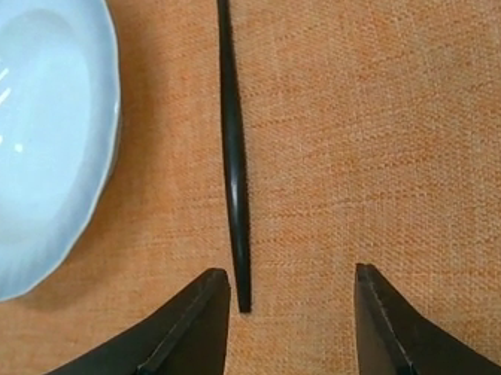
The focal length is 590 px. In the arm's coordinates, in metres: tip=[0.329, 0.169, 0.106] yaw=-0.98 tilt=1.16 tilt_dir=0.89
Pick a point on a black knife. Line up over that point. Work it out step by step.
Black knife: pixel (230, 106)
Where the gripper would land: (405, 288)
Error right in the picture ≈ -0.077 m
Error up in the picture ≈ 0.081 m
Picture right, in the arm's axes = (cos(yaw), sin(yaw)) = (cos(-0.98), sin(-0.98)) = (0.557, -0.830)
Picture up, in the arm's axes = (-sin(yaw), cos(yaw)) = (0.830, 0.557)
Move = error right × picture right + error up × picture up = -0.077 × (0.557, -0.830) + 0.081 × (0.830, 0.557) = (0.024, 0.109) m
Goal = tip + move = (0.329, 0.169) + (0.024, 0.109) = (0.353, 0.278) m
Length of the move = √(0.024² + 0.109²) = 0.112 m
Lined up already (within 0.02 m)? 0.112 ≥ 0.02, so no
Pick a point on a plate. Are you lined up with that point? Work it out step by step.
Plate: pixel (21, 106)
Where the gripper would land: (405, 288)
Error right in the picture ≈ -0.226 m
Error up in the picture ≈ 0.110 m
Picture right, in the arm's axes = (cos(yaw), sin(yaw)) = (cos(-0.98), sin(-0.98)) = (0.557, -0.830)
Picture up, in the arm's axes = (-sin(yaw), cos(yaw)) = (0.830, 0.557)
Move = error right × picture right + error up × picture up = -0.226 × (0.557, -0.830) + 0.110 × (0.830, 0.557) = (-0.035, 0.249) m
Goal = tip + move = (0.329, 0.169) + (-0.035, 0.249) = (0.294, 0.418) m
Length of the move = √((-0.035)² + 0.249²) = 0.251 m
Lined up (within 0.02 m)? 0.251 ≥ 0.02, so no
